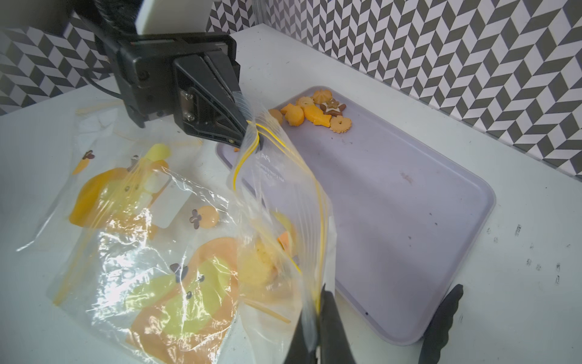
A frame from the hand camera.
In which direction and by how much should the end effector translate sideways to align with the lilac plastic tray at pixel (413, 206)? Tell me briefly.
16.8cm right.

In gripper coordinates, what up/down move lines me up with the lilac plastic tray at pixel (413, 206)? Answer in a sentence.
Shift 7.3cm down.

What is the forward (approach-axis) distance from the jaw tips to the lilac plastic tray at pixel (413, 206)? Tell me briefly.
About 20.0cm along the axis.

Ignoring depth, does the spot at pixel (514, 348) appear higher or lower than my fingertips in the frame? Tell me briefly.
In the frame, the spot at pixel (514, 348) appears lower than the fingertips.

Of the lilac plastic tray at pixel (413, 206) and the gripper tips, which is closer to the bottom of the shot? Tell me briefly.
The gripper tips are closer to the bottom edge than the lilac plastic tray at pixel (413, 206).

